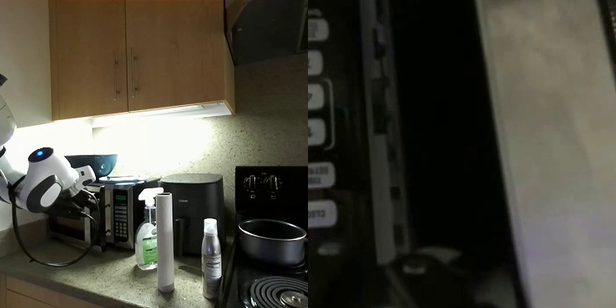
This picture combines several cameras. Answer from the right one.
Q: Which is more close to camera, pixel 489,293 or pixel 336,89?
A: pixel 489,293
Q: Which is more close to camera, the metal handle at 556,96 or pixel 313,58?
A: the metal handle at 556,96
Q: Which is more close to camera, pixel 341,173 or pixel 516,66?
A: pixel 516,66
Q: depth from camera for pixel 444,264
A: 12.0 centimeters
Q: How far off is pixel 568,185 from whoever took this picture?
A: 12.0 centimeters
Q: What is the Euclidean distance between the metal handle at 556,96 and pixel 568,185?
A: 1.9 centimeters
